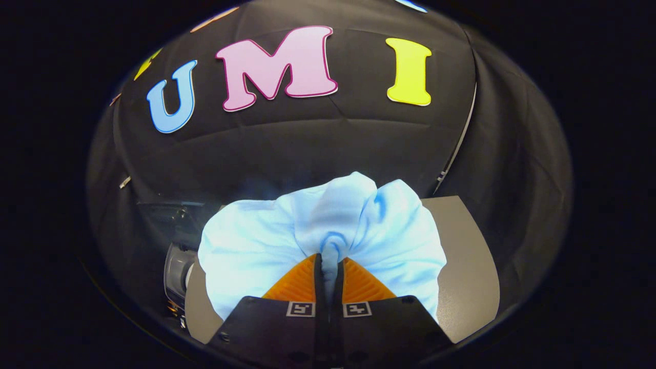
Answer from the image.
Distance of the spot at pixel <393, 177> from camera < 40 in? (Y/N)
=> Y
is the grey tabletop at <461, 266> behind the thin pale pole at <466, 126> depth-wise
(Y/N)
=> N
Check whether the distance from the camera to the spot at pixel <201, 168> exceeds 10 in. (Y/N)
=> Y
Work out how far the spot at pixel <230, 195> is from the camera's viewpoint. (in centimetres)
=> 60.4 cm
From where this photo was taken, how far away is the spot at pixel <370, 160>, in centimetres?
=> 53.7 cm
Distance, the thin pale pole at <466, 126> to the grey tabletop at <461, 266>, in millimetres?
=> 622 mm
